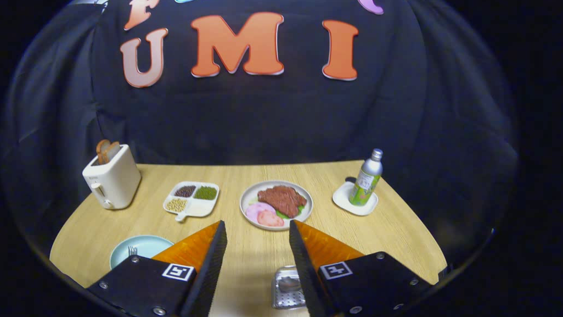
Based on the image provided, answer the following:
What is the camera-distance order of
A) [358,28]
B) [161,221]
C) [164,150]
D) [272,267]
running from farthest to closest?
[164,150] > [358,28] > [161,221] > [272,267]

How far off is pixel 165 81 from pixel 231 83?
0.298 m

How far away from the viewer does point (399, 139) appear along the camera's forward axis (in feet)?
2.489

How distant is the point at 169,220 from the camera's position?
40.3cm

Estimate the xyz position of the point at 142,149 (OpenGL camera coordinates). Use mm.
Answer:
(-742, 45, -761)

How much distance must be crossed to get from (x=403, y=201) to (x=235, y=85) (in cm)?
77.2

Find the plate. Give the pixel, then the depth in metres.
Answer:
(144, 246), 0.286 metres

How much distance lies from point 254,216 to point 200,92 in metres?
0.568

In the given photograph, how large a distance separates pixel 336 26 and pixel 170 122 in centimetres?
85.2

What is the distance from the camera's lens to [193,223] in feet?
1.356

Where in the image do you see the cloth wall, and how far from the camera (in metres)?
[259, 121], 0.697 metres

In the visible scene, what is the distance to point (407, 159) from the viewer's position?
2.713ft

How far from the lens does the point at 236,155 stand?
0.778 metres

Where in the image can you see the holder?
(288, 288)

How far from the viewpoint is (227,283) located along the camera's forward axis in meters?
0.265

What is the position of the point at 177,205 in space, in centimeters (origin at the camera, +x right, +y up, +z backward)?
(-29.8, -16.4, -44.7)

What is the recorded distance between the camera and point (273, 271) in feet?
1.005

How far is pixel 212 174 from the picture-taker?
0.643 meters

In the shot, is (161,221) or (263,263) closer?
(263,263)

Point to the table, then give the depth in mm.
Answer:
(242, 252), 347 mm
